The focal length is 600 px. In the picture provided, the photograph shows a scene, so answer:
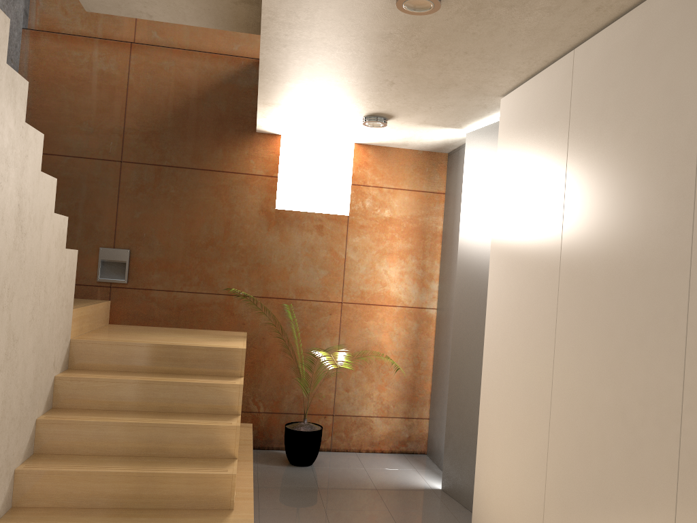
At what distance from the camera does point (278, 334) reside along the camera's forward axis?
4843 millimetres

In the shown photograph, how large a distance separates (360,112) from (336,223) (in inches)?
44.7

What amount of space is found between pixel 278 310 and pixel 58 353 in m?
1.78

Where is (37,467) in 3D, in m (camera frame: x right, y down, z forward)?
(-1.52, 1.01, 2.95)

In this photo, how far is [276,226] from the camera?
4.85m

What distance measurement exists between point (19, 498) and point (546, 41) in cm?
324

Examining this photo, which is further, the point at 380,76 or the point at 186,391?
the point at 186,391

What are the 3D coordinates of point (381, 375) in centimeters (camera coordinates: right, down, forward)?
(27, 94, 497)

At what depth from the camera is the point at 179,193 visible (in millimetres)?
4734

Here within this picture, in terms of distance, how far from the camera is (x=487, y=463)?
3268mm

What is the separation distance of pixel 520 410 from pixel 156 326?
292 cm

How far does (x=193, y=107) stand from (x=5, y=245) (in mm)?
2469

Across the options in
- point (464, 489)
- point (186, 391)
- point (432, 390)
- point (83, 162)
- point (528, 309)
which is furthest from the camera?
point (432, 390)

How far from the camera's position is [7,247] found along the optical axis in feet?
8.55

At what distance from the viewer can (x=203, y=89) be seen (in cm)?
477

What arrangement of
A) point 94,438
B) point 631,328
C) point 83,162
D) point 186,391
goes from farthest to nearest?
1. point 83,162
2. point 186,391
3. point 94,438
4. point 631,328

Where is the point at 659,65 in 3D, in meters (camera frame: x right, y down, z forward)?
(1.08, -0.68, 2.10)

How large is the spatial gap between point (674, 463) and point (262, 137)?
149 inches

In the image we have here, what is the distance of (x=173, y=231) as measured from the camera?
4722mm

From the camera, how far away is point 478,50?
2.82 meters

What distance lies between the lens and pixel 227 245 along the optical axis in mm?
4786

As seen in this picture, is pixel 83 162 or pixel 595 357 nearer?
pixel 595 357

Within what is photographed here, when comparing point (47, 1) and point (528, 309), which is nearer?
point (528, 309)
